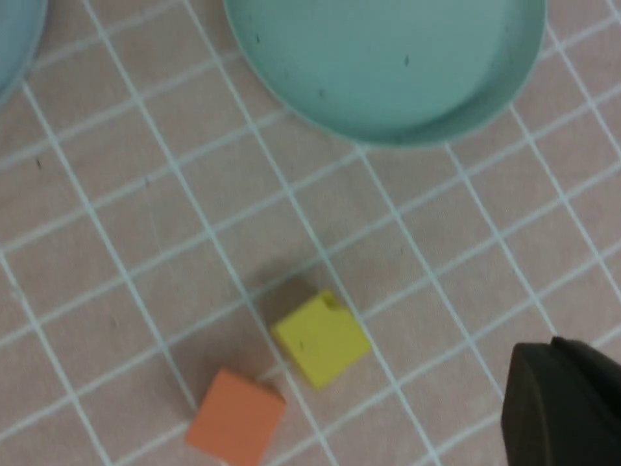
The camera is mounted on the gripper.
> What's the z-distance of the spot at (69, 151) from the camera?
31.3 centimetres
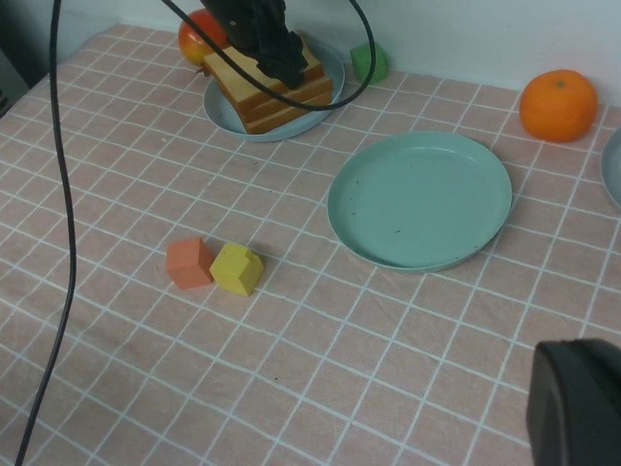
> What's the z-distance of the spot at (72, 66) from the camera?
94.1 centimetres
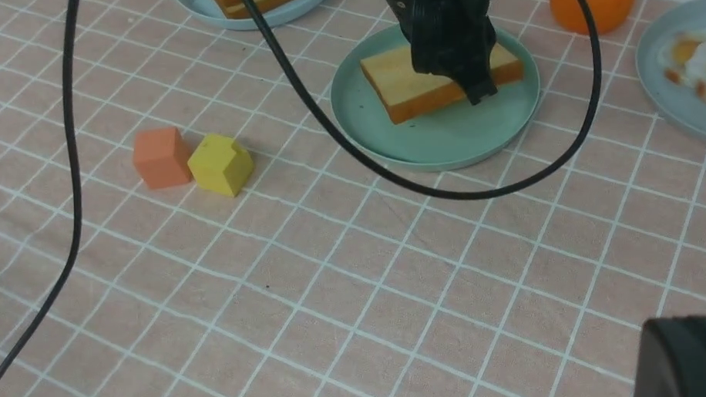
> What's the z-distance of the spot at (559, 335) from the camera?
47.5 centimetres
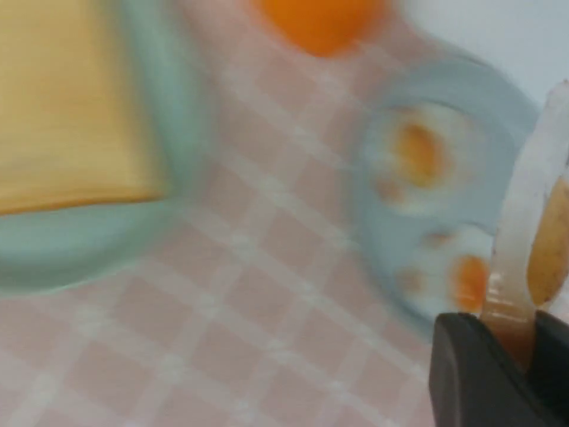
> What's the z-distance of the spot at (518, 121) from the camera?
39.0 centimetres
